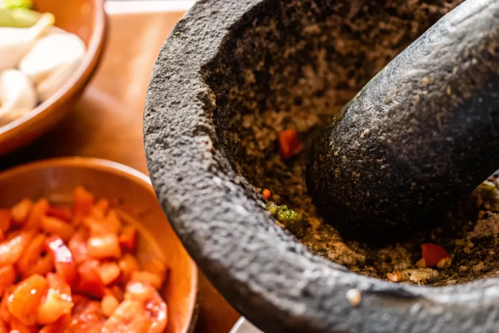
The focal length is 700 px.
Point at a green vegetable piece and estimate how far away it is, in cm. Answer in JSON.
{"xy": [289, 219], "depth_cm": 20.6}
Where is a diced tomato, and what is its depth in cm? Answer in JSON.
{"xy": [27, 299], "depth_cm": 24.2}
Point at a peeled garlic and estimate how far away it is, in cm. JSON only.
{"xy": [53, 61], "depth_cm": 28.6}
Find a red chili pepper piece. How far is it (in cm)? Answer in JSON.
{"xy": [433, 254], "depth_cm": 21.8}
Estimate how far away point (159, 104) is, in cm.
19.9
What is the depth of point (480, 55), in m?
0.18
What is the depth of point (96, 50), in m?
0.28
